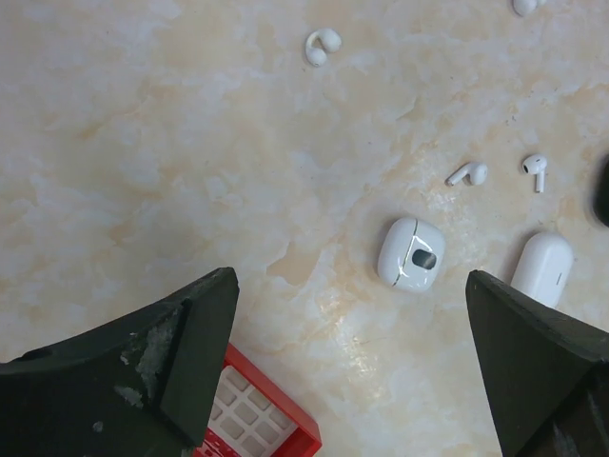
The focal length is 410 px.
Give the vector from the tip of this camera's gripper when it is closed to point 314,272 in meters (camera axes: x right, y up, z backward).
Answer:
(-0.008, -0.014, -0.161)

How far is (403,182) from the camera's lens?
312mm

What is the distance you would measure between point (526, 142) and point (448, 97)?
0.076m

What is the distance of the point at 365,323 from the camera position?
1.024ft

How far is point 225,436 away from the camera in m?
0.305

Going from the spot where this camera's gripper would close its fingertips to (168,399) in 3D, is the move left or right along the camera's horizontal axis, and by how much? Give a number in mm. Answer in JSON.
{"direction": "left", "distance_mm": 48}

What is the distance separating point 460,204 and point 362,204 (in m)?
0.079

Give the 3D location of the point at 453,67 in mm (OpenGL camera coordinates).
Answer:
(118, 128, -314)

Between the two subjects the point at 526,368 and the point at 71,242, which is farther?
the point at 71,242

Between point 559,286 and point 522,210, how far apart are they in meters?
0.066

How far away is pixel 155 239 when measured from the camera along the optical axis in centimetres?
30.3

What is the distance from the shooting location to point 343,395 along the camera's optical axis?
31.2 centimetres

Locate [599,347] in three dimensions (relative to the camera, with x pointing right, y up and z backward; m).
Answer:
(0.059, -0.024, -0.075)

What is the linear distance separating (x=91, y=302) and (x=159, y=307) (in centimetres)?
22.3

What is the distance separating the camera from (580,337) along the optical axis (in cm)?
8.1

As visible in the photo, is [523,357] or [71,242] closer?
[523,357]

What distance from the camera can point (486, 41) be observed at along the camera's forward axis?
1.034 ft

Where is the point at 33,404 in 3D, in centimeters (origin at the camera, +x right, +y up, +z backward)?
(-3.7, -2.4, -6.0)

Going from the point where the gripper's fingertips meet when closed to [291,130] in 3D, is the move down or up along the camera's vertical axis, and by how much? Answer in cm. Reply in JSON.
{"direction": "up", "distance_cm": 9.1}

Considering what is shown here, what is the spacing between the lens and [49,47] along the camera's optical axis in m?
0.297

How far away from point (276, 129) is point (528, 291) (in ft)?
0.747

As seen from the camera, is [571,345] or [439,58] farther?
[439,58]

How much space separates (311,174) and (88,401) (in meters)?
0.250

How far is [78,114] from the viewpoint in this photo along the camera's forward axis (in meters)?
0.298

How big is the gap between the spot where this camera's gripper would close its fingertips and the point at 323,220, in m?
0.163
